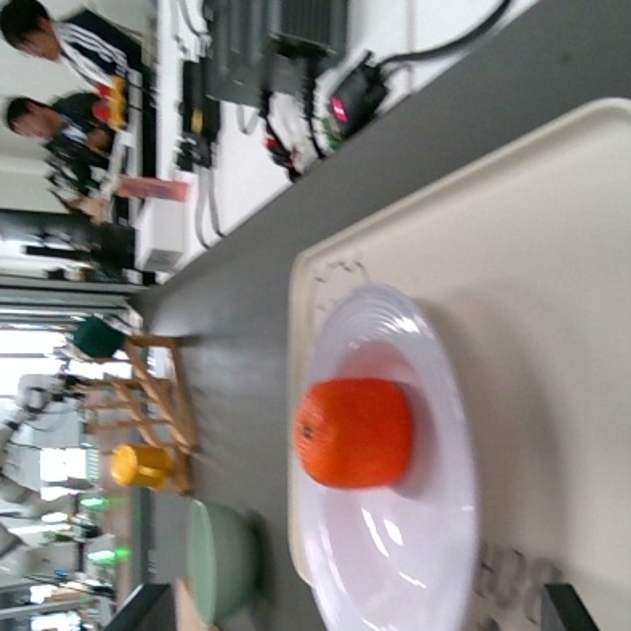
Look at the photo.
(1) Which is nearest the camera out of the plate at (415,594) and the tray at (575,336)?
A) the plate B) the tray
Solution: B
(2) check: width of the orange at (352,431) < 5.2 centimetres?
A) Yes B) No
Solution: B
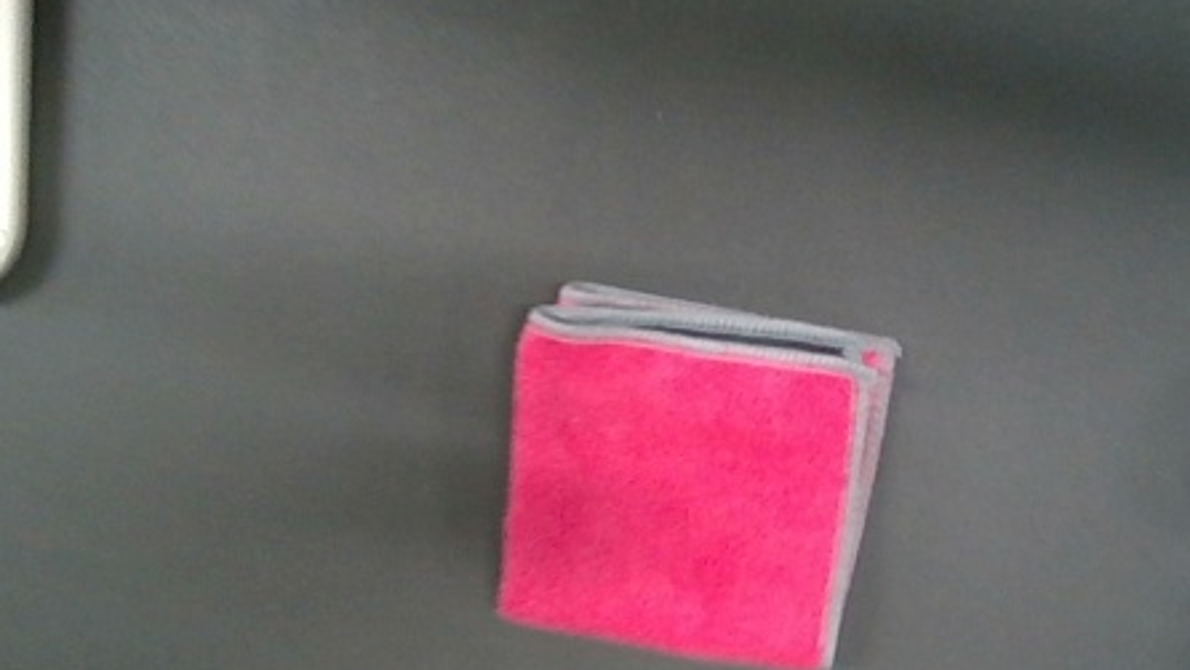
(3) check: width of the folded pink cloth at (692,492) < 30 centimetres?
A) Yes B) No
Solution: A
